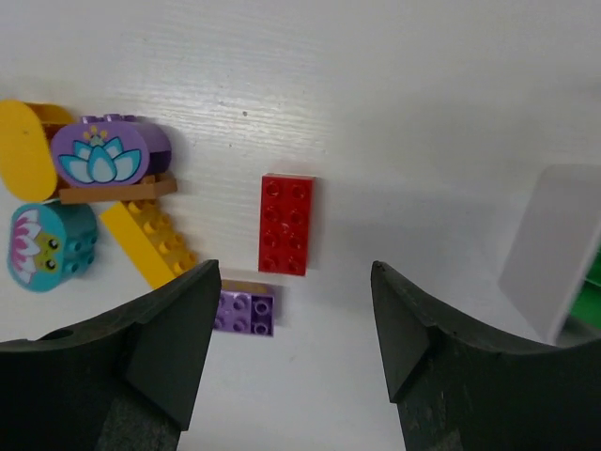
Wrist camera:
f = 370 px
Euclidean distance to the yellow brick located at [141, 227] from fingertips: 13.0 cm
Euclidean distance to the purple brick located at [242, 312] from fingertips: 11.6 cm
